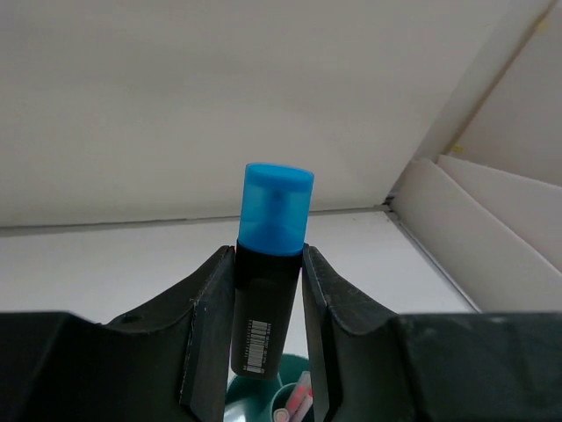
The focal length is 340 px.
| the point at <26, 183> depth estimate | 47.3 cm |
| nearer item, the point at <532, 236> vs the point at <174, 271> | The point at <174, 271> |
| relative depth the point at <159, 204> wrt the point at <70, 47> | 20.7 cm |
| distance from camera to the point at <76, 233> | 52.3 cm |
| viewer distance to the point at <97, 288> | 46.6 cm |
